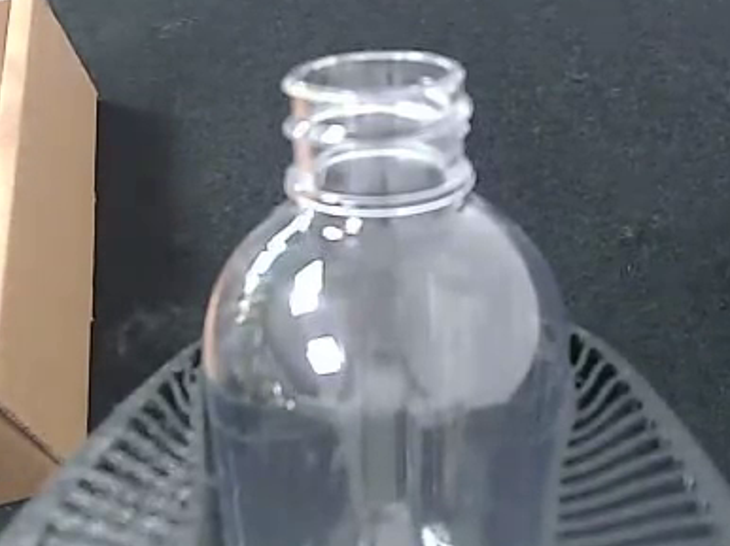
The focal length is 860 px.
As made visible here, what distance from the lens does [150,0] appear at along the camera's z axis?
0.323 m

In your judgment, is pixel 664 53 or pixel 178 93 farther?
pixel 178 93

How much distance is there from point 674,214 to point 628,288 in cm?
2.6

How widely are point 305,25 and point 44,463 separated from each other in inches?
6.49

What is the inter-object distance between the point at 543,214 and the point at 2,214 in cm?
14.2

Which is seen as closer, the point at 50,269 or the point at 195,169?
the point at 50,269

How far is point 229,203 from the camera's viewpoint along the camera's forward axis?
0.872 ft

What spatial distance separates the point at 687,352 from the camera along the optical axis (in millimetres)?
212

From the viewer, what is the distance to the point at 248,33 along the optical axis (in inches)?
11.93

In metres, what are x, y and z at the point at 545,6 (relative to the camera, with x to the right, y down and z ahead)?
(0.060, -0.089, 0.278)

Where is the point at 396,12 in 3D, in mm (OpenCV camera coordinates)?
(11, -91, 292)

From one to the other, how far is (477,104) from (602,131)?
40mm

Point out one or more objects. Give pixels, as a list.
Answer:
- uncapped bottle (373, 291)

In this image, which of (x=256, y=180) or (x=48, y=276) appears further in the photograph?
(x=256, y=180)

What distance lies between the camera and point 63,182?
255mm

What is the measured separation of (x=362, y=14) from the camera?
11.61 inches

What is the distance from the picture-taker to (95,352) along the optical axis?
250mm

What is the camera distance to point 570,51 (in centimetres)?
26.6
